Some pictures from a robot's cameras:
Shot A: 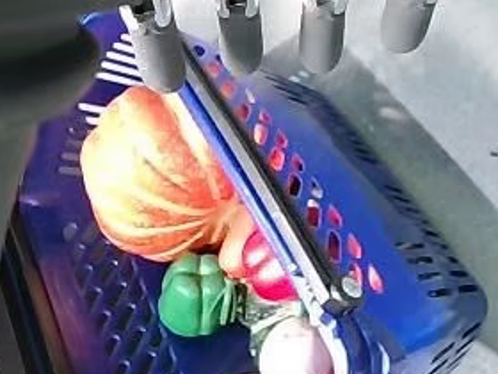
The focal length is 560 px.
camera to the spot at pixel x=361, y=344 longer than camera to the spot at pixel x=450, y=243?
No
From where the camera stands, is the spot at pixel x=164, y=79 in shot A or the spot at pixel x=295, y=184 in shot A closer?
spot at pixel x=164, y=79 in shot A
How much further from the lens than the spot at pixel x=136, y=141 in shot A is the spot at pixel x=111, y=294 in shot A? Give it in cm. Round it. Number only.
8
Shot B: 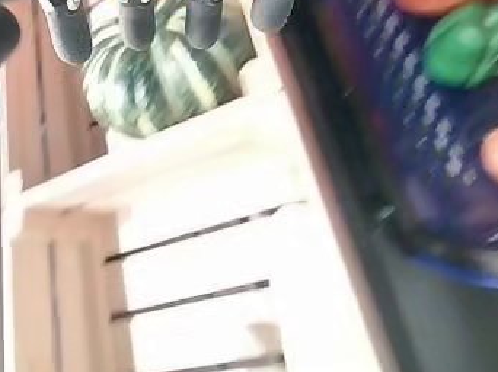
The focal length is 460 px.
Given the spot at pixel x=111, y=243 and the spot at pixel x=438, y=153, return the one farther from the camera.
spot at pixel x=111, y=243
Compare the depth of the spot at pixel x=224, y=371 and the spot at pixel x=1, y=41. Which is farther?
spot at pixel x=224, y=371
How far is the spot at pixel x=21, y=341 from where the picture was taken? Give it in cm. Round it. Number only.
49
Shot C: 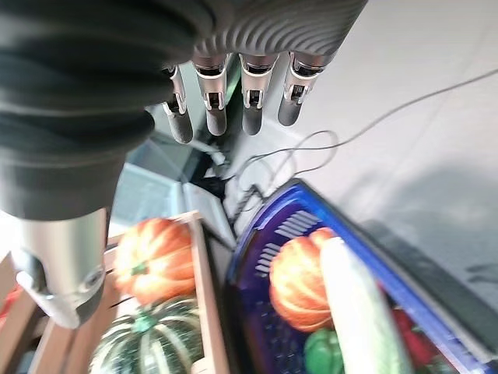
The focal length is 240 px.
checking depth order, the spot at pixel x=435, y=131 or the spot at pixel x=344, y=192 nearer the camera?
spot at pixel x=435, y=131
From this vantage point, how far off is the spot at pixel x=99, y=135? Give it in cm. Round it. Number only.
5
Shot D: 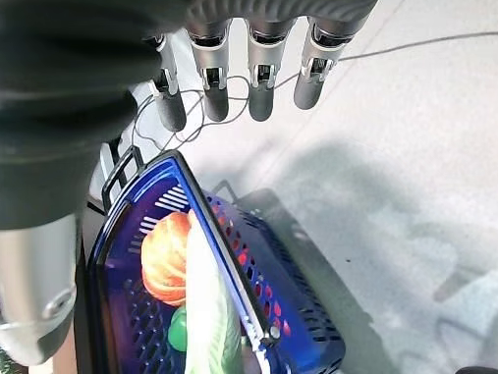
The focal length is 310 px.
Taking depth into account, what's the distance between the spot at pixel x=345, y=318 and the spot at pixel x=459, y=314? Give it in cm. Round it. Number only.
20
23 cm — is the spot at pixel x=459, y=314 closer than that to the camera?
No
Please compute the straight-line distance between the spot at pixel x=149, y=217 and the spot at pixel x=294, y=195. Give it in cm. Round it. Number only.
38
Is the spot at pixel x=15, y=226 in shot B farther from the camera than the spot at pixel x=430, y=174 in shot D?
No
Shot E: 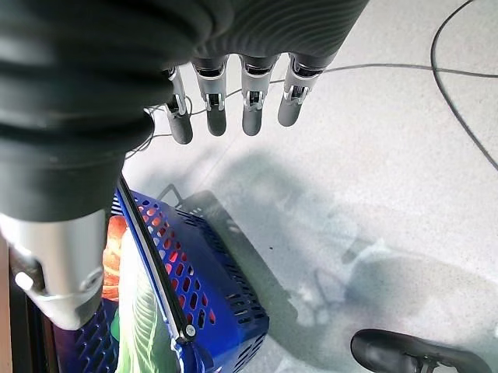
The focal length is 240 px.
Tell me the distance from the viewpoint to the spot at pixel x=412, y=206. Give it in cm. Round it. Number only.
52
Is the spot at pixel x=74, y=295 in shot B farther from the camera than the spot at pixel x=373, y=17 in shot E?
No
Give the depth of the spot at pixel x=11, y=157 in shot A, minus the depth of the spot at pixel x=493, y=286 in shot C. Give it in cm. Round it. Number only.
-42
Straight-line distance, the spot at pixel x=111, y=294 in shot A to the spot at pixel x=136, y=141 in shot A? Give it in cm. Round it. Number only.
17
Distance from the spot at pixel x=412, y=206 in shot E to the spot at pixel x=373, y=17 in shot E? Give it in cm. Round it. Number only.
55
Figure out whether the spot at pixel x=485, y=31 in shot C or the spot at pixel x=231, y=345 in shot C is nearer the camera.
spot at pixel x=231, y=345 in shot C
